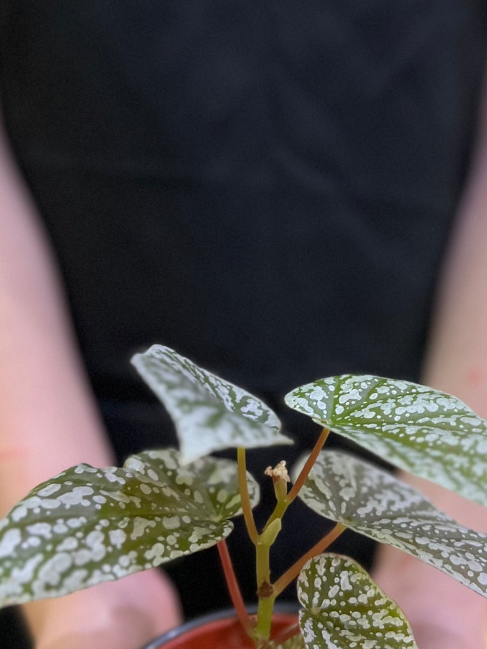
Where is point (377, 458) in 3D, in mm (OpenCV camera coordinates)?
(101, 102, 694)

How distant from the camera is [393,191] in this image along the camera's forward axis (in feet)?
2.22

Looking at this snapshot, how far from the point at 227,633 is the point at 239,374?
0.27m

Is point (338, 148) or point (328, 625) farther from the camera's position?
point (338, 148)

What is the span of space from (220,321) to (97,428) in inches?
4.7

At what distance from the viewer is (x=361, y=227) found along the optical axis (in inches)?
26.8

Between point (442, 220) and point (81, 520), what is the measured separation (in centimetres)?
44

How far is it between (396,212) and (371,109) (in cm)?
8

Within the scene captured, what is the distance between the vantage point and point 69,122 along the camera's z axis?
26.7 inches

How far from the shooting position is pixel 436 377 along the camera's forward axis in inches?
23.9

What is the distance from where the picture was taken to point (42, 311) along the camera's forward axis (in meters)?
0.63

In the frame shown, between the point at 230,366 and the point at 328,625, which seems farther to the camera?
the point at 230,366

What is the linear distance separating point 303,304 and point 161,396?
0.42 meters

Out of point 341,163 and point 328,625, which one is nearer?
point 328,625

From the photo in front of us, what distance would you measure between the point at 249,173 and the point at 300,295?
10 centimetres

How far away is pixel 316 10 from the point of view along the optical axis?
2.17ft

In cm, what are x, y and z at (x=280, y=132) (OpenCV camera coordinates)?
(3, -14, 67)

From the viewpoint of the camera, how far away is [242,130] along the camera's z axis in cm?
67

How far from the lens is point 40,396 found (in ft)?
1.87

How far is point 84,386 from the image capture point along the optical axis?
0.65 m

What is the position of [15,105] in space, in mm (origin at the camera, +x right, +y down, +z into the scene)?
(-168, -162, 701)
